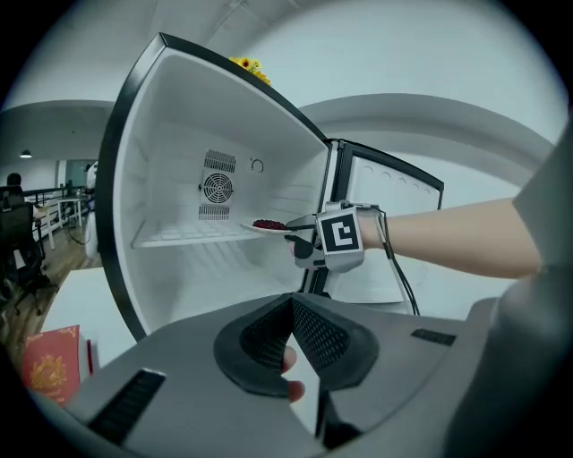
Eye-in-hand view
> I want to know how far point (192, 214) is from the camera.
The depth is 0.308 meters.
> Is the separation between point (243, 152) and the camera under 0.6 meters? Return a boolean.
True
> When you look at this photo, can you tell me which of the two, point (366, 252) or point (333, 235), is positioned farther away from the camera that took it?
Point (366, 252), I'd say.
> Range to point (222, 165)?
The depth is 0.332 meters.
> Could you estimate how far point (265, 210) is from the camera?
About 0.467 meters from the camera.
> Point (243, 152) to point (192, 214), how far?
approx 0.229 meters
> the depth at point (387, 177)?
Approximately 0.312 meters.
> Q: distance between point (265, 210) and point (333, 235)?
~0.339 meters
